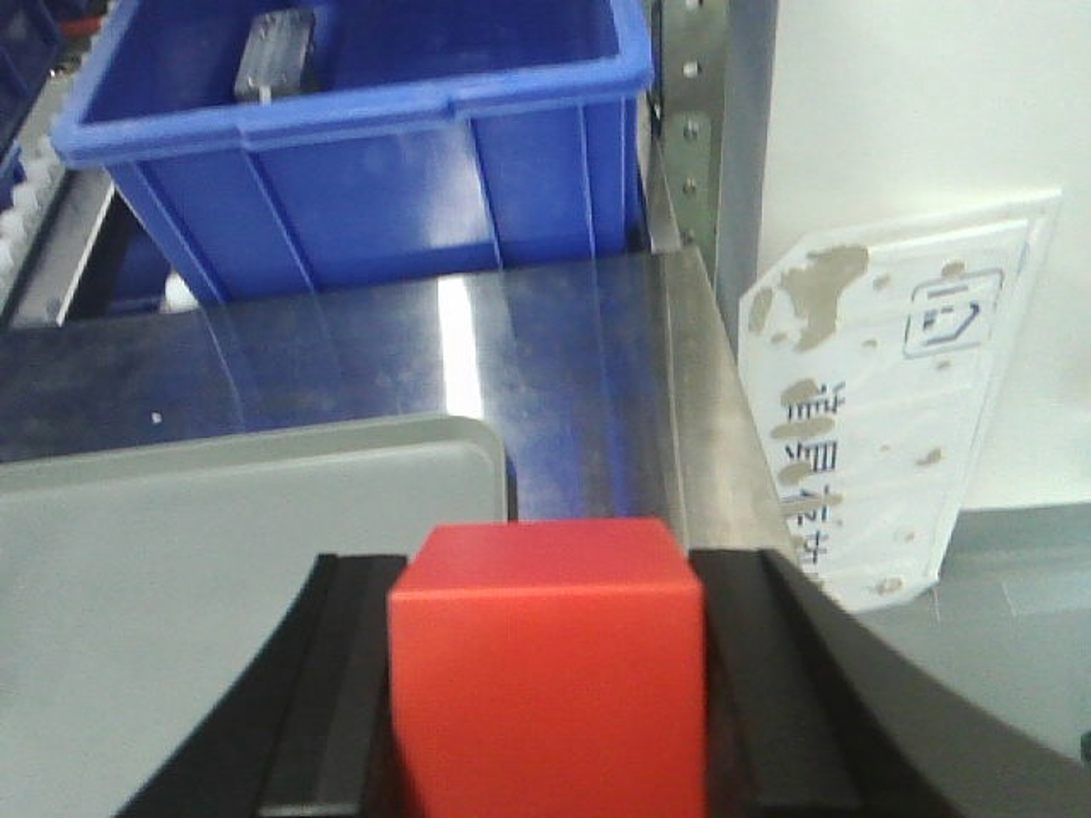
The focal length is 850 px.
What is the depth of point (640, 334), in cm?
49.8
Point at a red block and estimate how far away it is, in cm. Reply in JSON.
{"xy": [546, 655], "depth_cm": 9.2}
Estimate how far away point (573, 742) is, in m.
0.093
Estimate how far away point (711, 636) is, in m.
0.099
